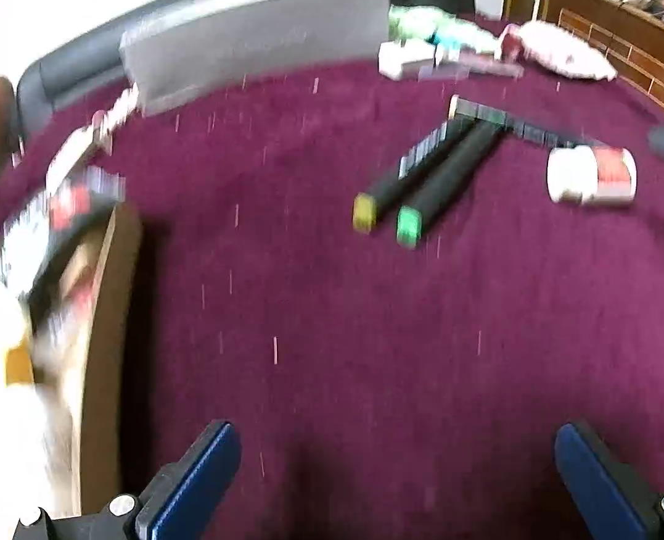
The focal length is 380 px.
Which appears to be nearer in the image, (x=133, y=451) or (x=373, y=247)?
(x=133, y=451)

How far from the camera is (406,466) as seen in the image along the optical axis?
0.426 ft

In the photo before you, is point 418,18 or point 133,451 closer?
point 133,451

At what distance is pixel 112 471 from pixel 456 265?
19.5cm

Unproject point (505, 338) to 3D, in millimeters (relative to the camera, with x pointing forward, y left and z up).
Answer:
(159, -80, -31)

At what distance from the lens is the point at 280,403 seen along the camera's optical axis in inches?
6.06

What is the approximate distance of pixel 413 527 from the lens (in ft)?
0.374

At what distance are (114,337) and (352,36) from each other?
1.193 ft

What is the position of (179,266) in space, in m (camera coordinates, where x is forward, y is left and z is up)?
(0.215, 0.092, 0.004)

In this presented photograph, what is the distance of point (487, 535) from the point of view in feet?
0.349

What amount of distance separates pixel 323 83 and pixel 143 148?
0.617ft

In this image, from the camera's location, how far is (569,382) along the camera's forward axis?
0.140 metres

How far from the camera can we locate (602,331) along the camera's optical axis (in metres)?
0.152

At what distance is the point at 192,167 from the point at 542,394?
28.5 centimetres

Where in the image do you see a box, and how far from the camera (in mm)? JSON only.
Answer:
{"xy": [103, 344], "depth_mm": 153}

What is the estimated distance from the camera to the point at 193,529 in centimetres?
7.3

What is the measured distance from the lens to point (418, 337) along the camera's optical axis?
6.53 inches

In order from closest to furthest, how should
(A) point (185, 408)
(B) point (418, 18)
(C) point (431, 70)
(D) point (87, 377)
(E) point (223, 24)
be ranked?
1. (D) point (87, 377)
2. (A) point (185, 408)
3. (E) point (223, 24)
4. (C) point (431, 70)
5. (B) point (418, 18)
